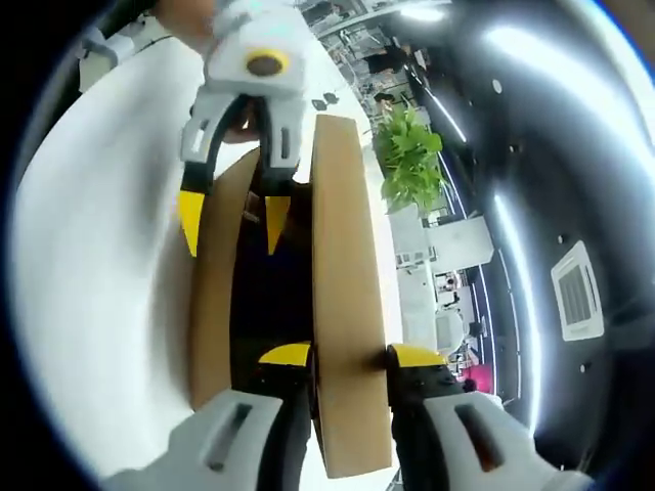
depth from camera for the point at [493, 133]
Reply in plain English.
In camera coordinates, the point at [493, 133] has a depth of 106.2 in.

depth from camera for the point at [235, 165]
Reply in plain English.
In camera coordinates, the point at [235, 165] has a depth of 8.9 in.

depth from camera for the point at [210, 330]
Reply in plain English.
In camera coordinates, the point at [210, 330] has a depth of 6.0 in.

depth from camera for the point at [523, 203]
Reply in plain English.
In camera coordinates, the point at [523, 203] has a depth of 101.3 in.

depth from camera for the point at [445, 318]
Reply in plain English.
In camera coordinates, the point at [445, 318] has a depth of 89.8 in.

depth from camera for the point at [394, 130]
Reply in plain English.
In camera coordinates, the point at [394, 130] has a depth of 21.3 in.

